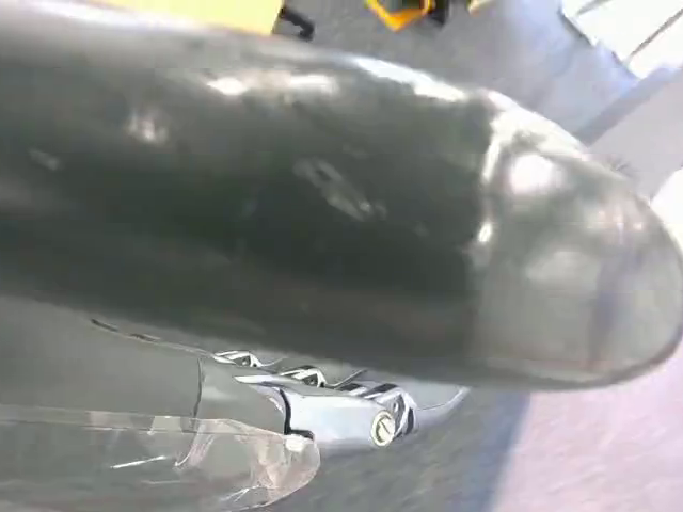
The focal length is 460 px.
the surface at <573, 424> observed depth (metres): 1.4
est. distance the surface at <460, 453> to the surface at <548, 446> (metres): 0.3
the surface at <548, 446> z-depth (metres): 1.3
